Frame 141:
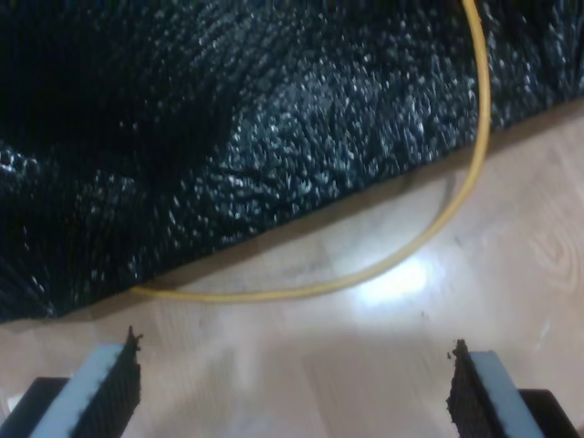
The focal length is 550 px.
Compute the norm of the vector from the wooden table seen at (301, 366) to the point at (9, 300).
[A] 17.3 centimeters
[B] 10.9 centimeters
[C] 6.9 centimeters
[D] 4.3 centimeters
A
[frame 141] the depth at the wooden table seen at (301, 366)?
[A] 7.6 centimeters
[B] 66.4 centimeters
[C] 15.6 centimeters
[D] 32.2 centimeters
D
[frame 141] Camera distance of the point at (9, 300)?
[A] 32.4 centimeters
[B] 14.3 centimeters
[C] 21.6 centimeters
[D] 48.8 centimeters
A
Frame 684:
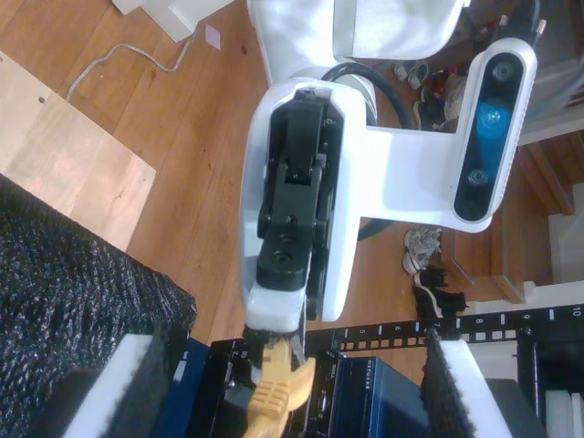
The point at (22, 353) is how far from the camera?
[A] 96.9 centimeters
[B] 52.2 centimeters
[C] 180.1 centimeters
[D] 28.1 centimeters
B
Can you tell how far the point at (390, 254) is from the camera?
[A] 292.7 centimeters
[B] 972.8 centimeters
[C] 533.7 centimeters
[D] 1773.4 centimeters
A
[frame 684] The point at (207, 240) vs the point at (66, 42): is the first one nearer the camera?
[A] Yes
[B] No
B
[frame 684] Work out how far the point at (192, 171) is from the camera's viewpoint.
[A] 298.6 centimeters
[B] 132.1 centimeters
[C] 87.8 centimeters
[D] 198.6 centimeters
D
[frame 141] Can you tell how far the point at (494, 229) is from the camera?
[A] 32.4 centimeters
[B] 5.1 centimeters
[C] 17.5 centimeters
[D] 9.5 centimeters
A
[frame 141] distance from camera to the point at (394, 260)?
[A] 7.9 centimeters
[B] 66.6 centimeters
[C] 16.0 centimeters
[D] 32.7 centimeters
D
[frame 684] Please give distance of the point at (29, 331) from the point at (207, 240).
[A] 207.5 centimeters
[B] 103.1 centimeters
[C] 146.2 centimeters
C
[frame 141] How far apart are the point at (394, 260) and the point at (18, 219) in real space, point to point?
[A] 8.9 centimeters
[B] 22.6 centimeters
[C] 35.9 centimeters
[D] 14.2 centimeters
B
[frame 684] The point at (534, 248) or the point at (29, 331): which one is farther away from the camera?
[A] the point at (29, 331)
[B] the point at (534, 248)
B
